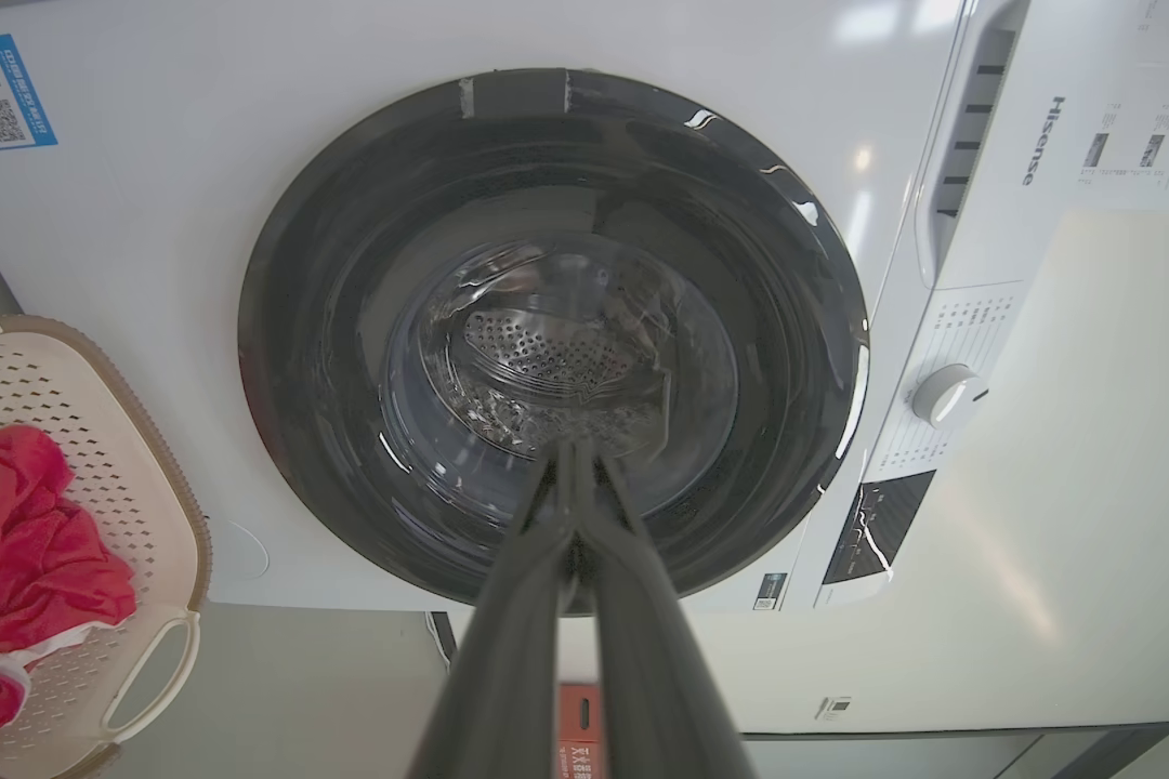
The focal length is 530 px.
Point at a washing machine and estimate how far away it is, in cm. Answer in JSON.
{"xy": [435, 234], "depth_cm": 39.5}
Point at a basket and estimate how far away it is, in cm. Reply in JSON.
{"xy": [12, 371], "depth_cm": 38.3}
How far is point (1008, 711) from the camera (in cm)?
94.8
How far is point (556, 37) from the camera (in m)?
0.334
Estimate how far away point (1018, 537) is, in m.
0.639
